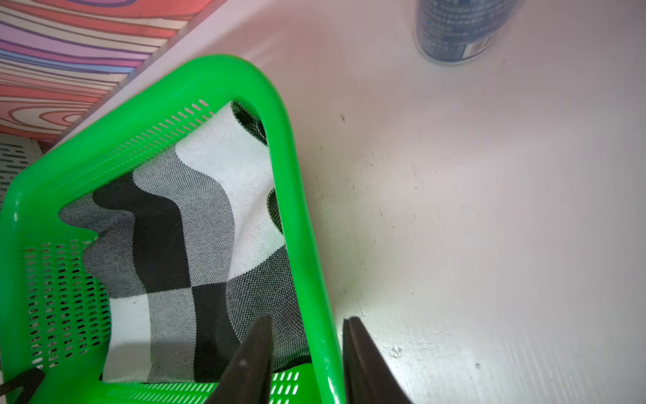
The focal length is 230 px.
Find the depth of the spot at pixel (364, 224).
20.2 centimetres
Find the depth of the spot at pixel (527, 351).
16.2 centimetres
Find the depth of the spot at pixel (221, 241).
22.0 centimetres
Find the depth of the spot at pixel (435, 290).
18.3 centimetres
